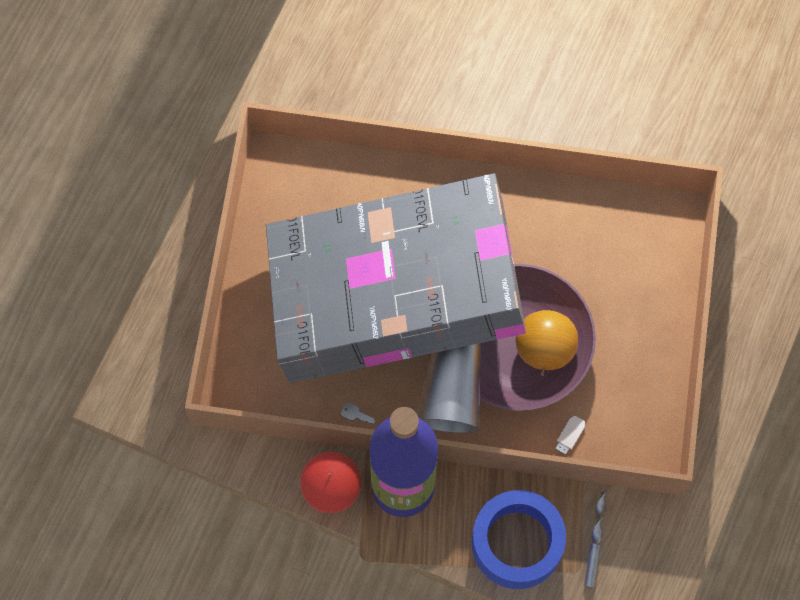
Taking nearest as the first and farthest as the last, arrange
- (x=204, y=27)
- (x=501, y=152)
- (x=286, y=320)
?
(x=286, y=320), (x=501, y=152), (x=204, y=27)

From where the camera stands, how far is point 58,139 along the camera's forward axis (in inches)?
126.30

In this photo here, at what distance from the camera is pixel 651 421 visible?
228.1cm

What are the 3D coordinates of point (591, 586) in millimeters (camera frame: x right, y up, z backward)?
(225, -337, -2207)

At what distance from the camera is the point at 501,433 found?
2.276 meters

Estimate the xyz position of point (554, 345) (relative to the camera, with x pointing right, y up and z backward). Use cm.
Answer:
(18.4, -5.4, -223.4)

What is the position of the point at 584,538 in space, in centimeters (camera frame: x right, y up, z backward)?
(22.0, -28.4, -223.7)

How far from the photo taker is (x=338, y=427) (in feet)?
7.229

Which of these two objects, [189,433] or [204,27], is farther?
[204,27]

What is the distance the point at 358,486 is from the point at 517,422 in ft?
0.708

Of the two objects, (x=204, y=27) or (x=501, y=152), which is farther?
(x=204, y=27)

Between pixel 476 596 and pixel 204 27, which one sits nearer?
pixel 476 596

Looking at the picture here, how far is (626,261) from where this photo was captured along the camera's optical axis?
2348mm

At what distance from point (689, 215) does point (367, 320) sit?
46.8 cm

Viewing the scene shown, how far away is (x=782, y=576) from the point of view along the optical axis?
9.740 feet

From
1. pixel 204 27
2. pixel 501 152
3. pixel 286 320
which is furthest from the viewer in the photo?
pixel 204 27

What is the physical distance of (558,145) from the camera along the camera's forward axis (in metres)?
2.320

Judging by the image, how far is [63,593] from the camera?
2.957 meters

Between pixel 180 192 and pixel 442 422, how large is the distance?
3.550 feet

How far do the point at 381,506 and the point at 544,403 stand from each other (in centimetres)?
23.0

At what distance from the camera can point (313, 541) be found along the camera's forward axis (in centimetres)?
298.5

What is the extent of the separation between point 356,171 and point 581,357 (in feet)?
1.237

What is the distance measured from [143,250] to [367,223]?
98.0 cm
